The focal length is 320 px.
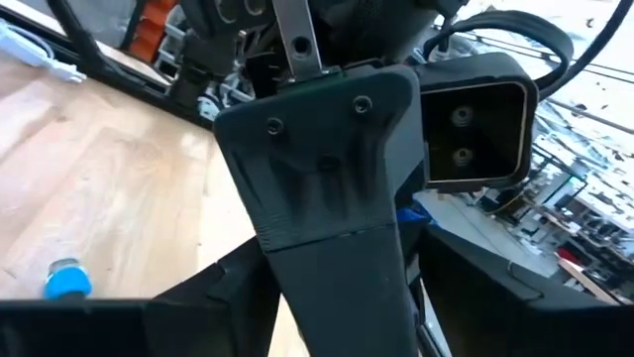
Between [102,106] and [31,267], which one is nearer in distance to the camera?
[31,267]

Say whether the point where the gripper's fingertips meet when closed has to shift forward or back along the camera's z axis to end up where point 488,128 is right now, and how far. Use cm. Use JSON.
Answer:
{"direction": "forward", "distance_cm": 2.0}

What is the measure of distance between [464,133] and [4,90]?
493 mm

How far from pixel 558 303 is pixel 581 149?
5.39 meters

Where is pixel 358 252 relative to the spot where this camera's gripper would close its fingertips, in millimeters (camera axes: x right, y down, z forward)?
(-2, -3, -42)

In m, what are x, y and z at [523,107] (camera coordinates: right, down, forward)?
(0.079, -0.028, 0.122)

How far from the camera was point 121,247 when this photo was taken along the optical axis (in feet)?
0.95

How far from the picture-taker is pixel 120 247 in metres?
0.29

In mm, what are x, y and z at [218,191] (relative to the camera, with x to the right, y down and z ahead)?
(-141, 17, 450)

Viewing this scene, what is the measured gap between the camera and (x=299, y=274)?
68mm

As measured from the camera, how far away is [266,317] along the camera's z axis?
0.273ft

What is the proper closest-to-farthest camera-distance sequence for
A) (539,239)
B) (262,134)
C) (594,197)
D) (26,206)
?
1. (262,134)
2. (26,206)
3. (594,197)
4. (539,239)

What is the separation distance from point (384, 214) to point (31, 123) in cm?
44.1

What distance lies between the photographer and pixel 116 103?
19.08 inches

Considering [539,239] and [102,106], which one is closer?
[102,106]

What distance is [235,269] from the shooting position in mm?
71

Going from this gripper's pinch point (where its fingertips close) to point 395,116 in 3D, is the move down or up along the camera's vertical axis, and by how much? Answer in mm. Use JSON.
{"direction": "up", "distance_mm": 35}

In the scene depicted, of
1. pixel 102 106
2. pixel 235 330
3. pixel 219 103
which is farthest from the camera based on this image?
pixel 219 103

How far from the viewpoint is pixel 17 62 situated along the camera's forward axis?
42.5 centimetres

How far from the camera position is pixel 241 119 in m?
0.08

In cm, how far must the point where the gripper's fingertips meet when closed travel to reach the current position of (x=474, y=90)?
7.4

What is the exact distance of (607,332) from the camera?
4.3 centimetres

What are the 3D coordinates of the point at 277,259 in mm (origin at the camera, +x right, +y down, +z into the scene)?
(-9, 18, 71)

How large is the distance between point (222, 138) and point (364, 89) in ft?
0.13

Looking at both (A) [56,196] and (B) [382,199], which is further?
(A) [56,196]

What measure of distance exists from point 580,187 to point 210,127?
5.10 metres

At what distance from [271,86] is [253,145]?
0.03 m
